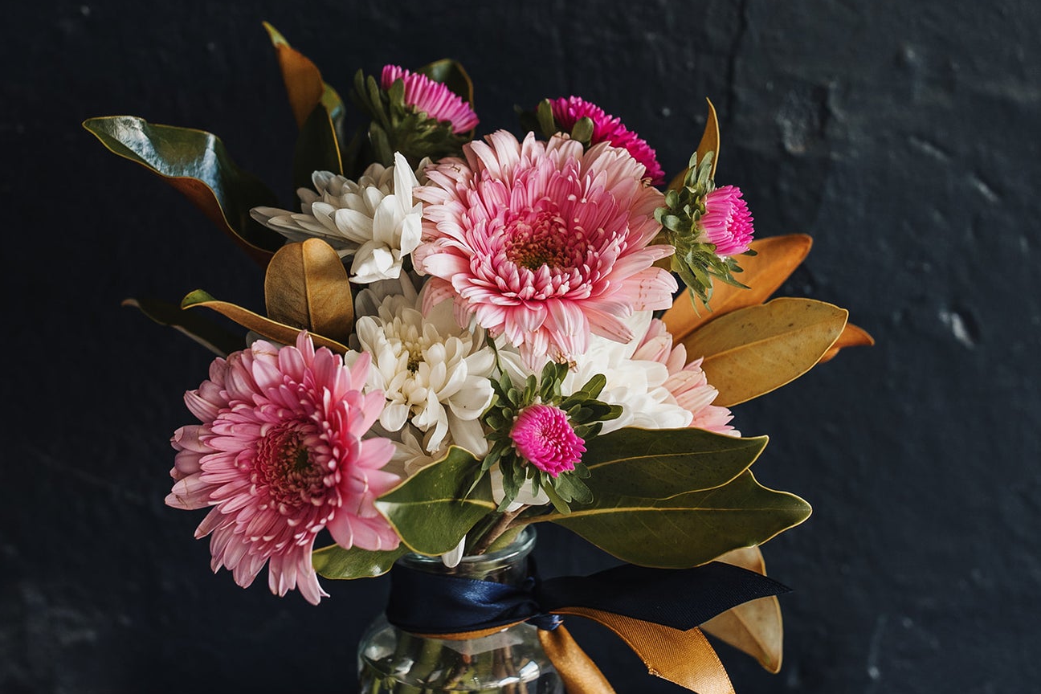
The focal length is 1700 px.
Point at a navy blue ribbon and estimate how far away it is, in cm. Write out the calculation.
Position in the image: (561, 593)
Edge pixels: (390, 603), (787, 589)
Apparent size = √((787 − 390)² + (603 − 589)²) = 397 px
True size ≈ 14.3 cm
Depth = focal length × true size ÷ apparent size = 1700 × 14.3 ÷ 397 = 61.2 cm
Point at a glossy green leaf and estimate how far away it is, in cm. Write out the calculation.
Position in the image: (686, 524)
Edge pixels: (537, 519), (809, 512)
Apparent size = √((809 − 537)² + (519 − 512)²) = 272 px
True size ≈ 9.3 cm
Depth = focal length × true size ÷ apparent size = 1700 × 9.3 ÷ 272 = 58.1 cm
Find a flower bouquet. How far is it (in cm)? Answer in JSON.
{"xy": [490, 436], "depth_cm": 56.1}
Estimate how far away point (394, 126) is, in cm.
59.5
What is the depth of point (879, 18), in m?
0.72
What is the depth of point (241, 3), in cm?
72.3
